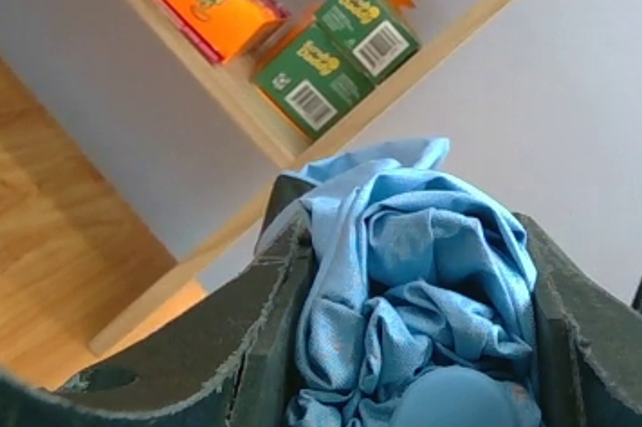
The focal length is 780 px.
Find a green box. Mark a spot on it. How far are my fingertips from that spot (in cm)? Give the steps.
Where the fingertips would meet: pixel (418, 226), depth ~ 14.9 cm
Green box: pixel (361, 20), depth ~ 57.5 cm
Ahead = object depth - fingertip depth = 57.5 - 14.9 = 42.6 cm
Right of the fingertips ~ -4.6 cm
Down from the fingertips ~ -10.2 cm
Distance = sqrt(ahead**2 + right**2 + down**2) = sqrt(42.6**2 + (-4.6)**2 + (-10.2)**2) = 44.0 cm
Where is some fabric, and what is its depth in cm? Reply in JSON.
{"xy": [419, 303], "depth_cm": 10.9}
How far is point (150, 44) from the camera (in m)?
0.78
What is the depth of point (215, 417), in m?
0.06
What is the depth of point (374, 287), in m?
0.11
